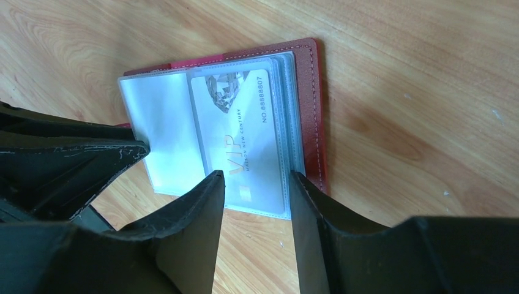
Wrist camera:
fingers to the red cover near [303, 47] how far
The red cover sits 3.0 inches from the gripper's fingertips.
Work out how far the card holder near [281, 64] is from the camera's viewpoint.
The depth of the card holder is 5.2 inches.
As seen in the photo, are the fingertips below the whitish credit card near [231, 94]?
Yes.
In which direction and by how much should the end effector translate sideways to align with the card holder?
The lateral offset of the card holder from the gripper fingertips is 0.7 inches right.
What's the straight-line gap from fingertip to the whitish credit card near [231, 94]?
Distance from the fingertips to the whitish credit card: 1.9 inches.
